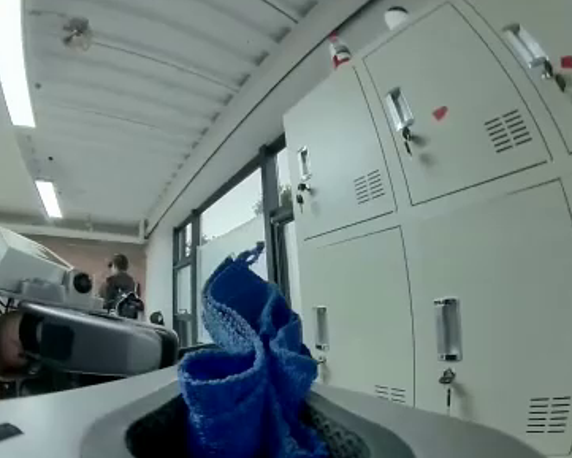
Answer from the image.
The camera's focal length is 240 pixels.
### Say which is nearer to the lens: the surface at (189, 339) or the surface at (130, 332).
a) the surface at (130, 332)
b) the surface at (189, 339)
a

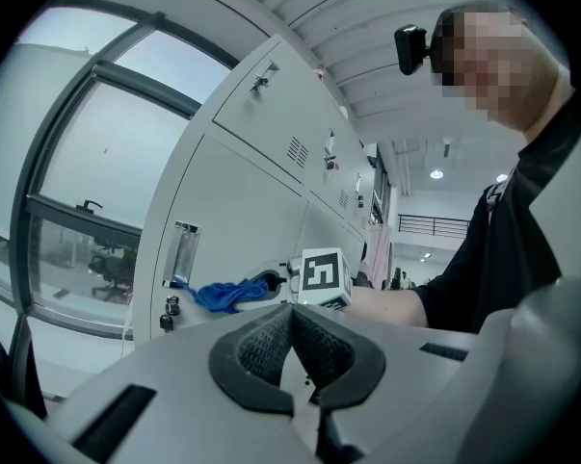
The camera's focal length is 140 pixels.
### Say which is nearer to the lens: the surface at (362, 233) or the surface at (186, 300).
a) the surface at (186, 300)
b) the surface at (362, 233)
a

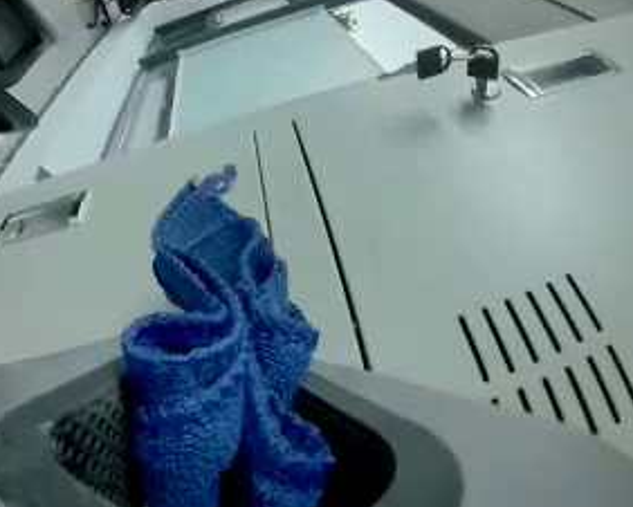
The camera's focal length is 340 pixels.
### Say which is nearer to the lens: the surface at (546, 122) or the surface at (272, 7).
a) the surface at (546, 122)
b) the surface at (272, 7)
a

